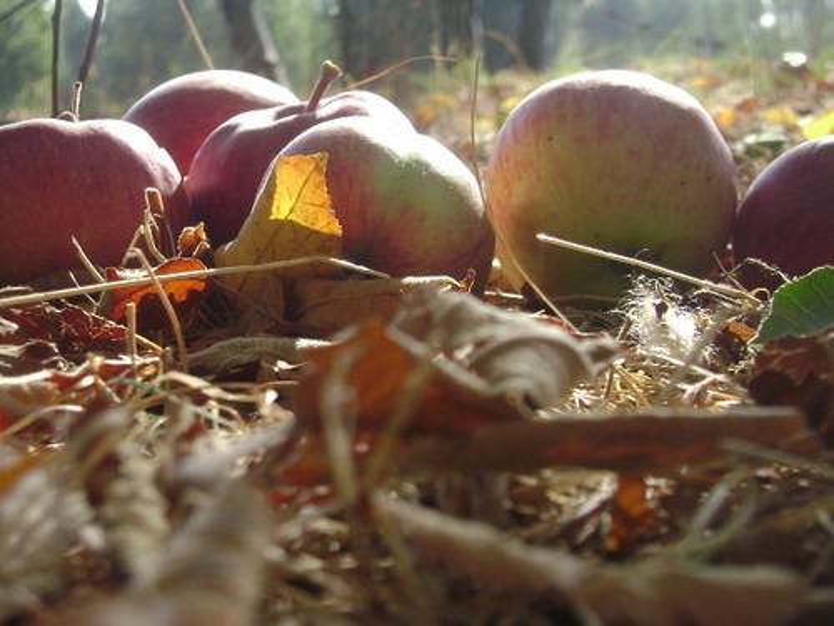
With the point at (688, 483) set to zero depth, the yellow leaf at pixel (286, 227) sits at 3.6 inches.
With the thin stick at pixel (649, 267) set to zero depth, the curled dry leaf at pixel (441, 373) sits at -5.0 inches.
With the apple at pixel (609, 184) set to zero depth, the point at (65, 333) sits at -2.6 inches.
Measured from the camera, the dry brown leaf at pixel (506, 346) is 10.0 inches away.
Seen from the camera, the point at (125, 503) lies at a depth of 9.0 inches.
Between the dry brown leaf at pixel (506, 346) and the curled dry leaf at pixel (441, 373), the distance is 0.8 inches.
